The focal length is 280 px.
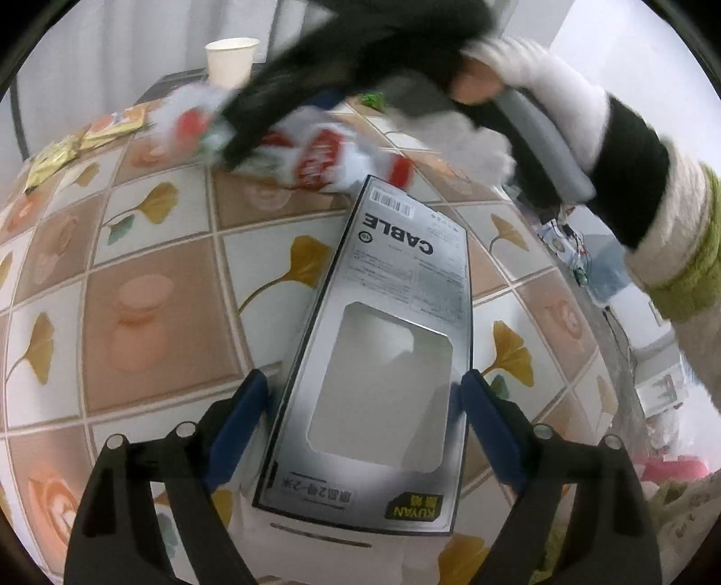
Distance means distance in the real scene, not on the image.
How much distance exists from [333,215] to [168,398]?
0.155 meters

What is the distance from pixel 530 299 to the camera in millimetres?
201

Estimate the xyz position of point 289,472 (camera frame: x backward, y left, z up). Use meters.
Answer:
(-0.075, 0.023, -0.055)

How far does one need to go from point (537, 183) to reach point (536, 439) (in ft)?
0.376

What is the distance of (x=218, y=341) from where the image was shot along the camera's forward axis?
0.122 metres

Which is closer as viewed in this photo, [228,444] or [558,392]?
[228,444]

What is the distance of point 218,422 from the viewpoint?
7.3cm

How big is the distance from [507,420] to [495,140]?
0.120 meters

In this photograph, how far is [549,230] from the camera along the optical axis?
1.156m

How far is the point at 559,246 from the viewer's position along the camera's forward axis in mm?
1152

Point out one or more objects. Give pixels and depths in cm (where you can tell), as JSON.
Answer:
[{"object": "paper cup", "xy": [230, 59]}, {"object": "bottle", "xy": [315, 149], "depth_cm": 15.5}, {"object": "grey cable box", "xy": [405, 251]}, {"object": "white cuff", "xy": [540, 76]}, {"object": "tiled table", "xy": [149, 315], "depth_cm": 11.6}]

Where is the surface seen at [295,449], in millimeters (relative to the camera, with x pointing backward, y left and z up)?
(-80, 21, -49)

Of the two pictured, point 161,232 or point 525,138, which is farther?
point 161,232

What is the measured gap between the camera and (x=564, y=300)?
0.218 m

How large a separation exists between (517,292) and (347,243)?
15.3cm

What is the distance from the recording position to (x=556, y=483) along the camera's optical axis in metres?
0.045

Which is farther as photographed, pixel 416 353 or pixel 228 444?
pixel 416 353

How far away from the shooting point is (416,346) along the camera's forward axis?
11.7 centimetres
